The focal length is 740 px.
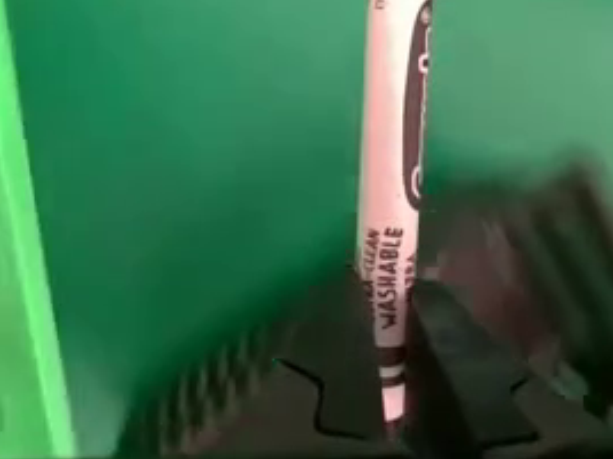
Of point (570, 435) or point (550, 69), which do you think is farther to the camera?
point (550, 69)

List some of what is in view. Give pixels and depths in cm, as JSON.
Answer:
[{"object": "grey-white crayon", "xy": [394, 117], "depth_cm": 9.7}]

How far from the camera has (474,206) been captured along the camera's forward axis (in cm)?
22.4

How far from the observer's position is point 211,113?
20.8cm

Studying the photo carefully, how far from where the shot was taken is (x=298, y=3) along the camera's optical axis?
0.206 metres

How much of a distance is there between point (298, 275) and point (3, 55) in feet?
0.341

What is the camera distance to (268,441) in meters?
0.062

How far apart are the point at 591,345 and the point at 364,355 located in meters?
0.177

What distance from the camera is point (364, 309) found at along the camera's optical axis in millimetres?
91

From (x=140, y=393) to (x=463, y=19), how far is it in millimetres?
148

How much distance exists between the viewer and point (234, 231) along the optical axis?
0.220 metres

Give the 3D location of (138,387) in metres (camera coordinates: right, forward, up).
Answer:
(-0.050, 0.227, -0.047)

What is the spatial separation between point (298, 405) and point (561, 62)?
7.58 inches

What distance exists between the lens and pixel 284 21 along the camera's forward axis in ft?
0.676

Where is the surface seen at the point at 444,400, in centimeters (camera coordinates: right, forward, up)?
(1.4, 7.7, -1.7)

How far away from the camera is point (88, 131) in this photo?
0.201 meters

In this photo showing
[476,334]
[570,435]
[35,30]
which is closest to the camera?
[570,435]

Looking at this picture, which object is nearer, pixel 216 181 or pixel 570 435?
pixel 570 435
